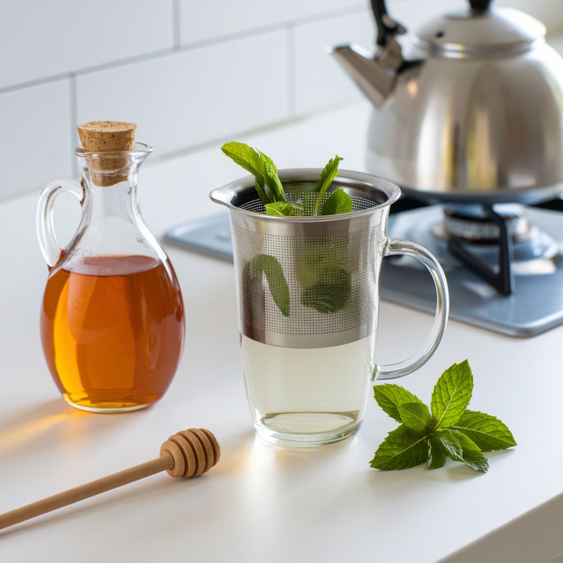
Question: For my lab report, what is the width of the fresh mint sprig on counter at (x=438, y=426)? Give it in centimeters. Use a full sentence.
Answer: To fit around the fresh mint sprig on counter at (x=438, y=426), the fingers should spread 6.1cm.

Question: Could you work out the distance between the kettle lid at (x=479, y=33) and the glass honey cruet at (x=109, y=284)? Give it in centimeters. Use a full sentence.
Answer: In the real scene, the kettle lid at (x=479, y=33) and the glass honey cruet at (x=109, y=284) are separated by 38.9cm, point to point.

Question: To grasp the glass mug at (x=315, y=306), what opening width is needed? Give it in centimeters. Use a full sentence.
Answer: The true width of the glass mug at (x=315, y=306) is 10.6cm.

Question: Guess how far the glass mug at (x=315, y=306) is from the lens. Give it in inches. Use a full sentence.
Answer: In this image, the depth of the glass mug at (x=315, y=306) is roughly 28.3in.

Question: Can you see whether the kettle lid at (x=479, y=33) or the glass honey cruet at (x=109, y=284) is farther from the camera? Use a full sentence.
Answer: Between the kettle lid at (x=479, y=33) and the glass honey cruet at (x=109, y=284), the one lying at greater depth is the kettle lid.

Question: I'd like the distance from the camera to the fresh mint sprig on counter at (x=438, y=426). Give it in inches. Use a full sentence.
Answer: The fresh mint sprig on counter at (x=438, y=426) is at a depth of 29.4in.

